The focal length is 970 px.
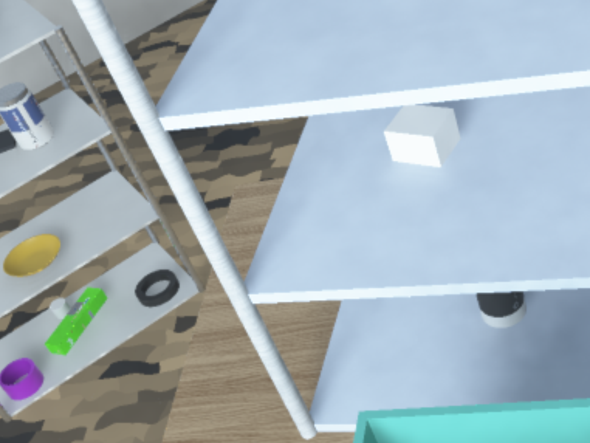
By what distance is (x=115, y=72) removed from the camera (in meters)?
0.65

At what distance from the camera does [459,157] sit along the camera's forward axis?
83.6 cm

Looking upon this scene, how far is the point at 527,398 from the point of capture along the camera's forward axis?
2.745 ft

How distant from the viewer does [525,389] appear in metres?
0.84

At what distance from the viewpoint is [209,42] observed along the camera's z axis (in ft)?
2.44

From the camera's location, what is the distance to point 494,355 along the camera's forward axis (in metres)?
0.89

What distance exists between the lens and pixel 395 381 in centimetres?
90.2

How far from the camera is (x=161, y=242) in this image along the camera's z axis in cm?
268.4

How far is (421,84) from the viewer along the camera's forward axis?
613mm
